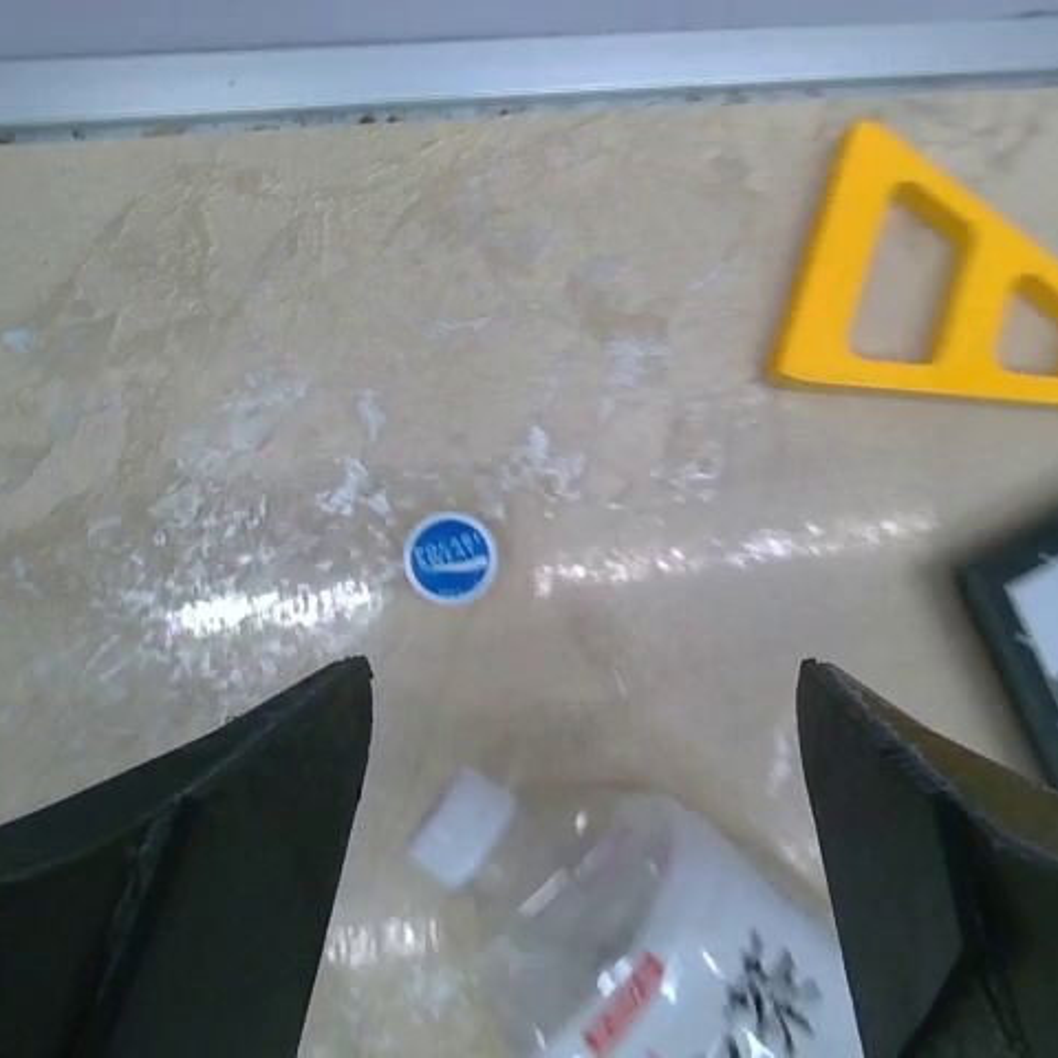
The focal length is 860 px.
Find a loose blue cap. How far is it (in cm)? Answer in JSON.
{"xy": [450, 558], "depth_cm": 26.8}
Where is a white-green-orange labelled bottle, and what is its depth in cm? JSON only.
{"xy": [671, 951], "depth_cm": 21.0}
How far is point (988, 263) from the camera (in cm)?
29.9
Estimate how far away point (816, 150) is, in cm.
30.7
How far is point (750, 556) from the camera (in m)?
0.298
